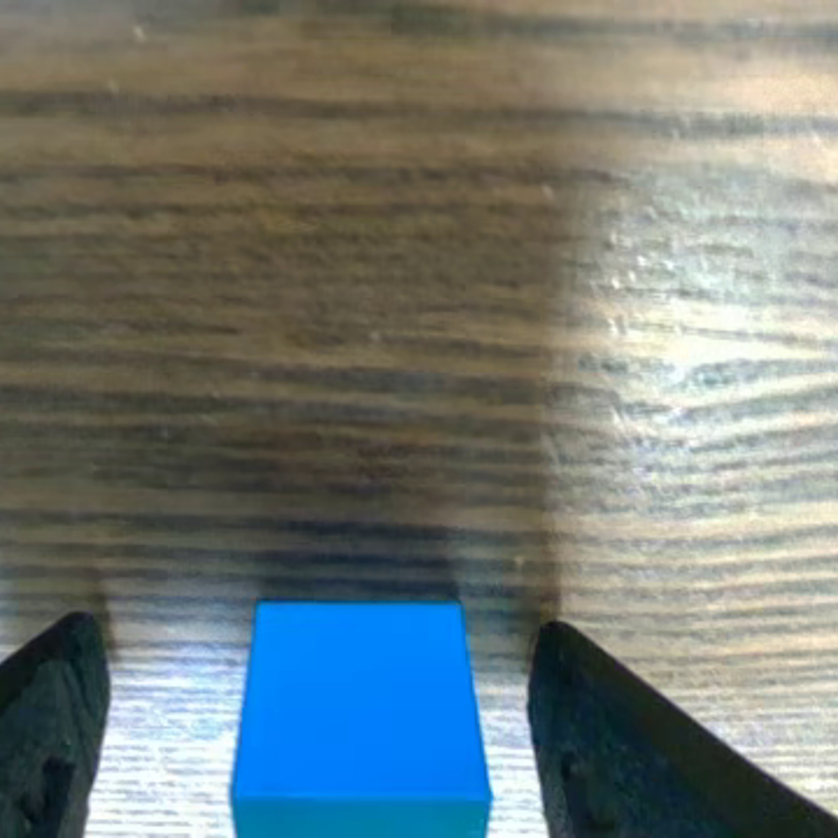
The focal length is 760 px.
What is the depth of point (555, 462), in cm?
8.4
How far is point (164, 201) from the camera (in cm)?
7.1
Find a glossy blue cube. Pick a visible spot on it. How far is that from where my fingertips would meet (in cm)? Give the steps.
Where the fingertips would meet: at (315, 661), depth: about 9.9 cm
Glossy blue cube: at (359, 767), depth: about 7.5 cm
Forward = object depth - fingertip depth = 7.5 - 9.9 = -2.4 cm
Right of the fingertips: about 0.4 cm
Down from the fingertips: about 0.3 cm
Straight-line distance = sqrt(forward^2 + right^2 + down^2) = sqrt((-2.4)^2 + 0.4^2 + 0.3^2) = 2.5 cm
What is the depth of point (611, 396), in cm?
8.0
